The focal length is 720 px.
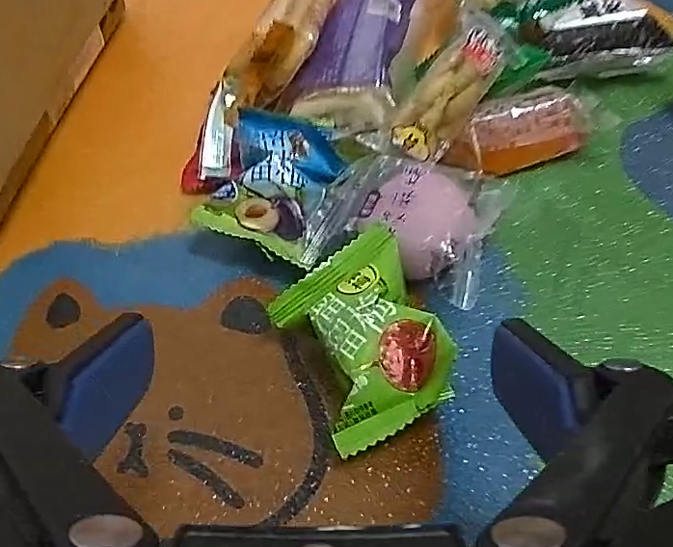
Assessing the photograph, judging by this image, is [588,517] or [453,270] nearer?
[588,517]

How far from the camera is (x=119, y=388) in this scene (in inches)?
4.73

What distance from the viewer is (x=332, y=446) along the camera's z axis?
21.0 cm

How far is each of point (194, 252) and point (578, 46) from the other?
175 millimetres

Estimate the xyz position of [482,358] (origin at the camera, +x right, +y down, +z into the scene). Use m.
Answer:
(0.045, 0.027, 0.219)

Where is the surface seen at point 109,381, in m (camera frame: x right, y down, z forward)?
(-0.038, 0.019, 0.117)

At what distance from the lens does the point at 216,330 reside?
0.244m

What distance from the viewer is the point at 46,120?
0.324 m

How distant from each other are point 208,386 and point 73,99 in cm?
20.0

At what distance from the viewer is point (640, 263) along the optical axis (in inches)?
9.05

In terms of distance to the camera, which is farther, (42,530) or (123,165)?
(123,165)

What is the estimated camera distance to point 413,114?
0.250 meters

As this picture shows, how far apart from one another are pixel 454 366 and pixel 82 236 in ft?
0.528

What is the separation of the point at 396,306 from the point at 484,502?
0.061 metres

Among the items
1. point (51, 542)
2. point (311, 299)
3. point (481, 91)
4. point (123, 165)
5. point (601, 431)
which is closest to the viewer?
point (51, 542)

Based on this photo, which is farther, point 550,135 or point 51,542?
point 550,135

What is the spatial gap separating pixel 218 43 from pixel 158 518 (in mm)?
253

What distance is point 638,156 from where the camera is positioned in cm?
26.1

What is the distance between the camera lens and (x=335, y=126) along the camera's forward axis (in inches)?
11.25

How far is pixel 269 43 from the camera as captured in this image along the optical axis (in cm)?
27.0

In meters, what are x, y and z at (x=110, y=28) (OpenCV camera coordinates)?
(-0.132, -0.139, 0.386)

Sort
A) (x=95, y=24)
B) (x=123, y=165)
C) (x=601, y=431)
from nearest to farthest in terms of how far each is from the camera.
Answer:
(x=601, y=431)
(x=123, y=165)
(x=95, y=24)

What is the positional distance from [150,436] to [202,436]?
0.017 m
